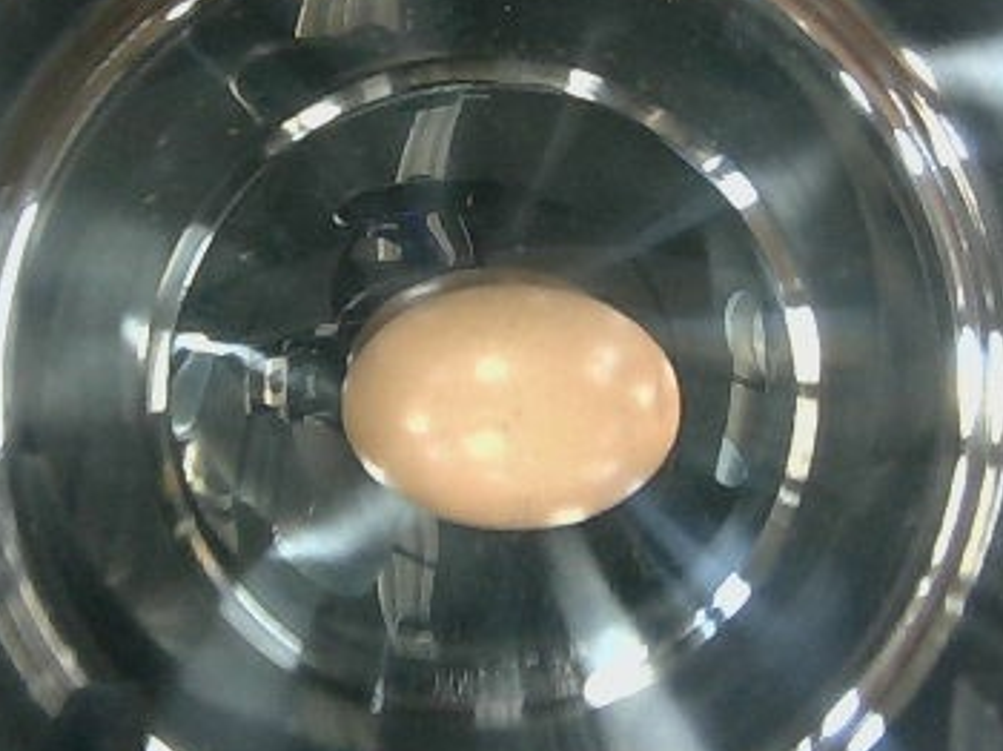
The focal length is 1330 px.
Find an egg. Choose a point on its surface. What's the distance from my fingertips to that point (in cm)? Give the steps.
Where the fingertips would meet: at (540, 712), depth ~ 16.0 cm
Egg: at (508, 402), depth ~ 22.4 cm
Forward = object depth - fingertip depth = 22.4 - 16.0 = 6.4 cm
Right of the fingertips ~ -0.1 cm
Down from the fingertips ~ -2.9 cm
Straight-line distance = sqrt(forward**2 + right**2 + down**2) = sqrt(6.4**2 + (-0.1)**2 + (-2.9)**2) = 7.0 cm
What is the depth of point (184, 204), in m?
0.247
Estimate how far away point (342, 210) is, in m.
0.252
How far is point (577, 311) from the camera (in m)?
0.236
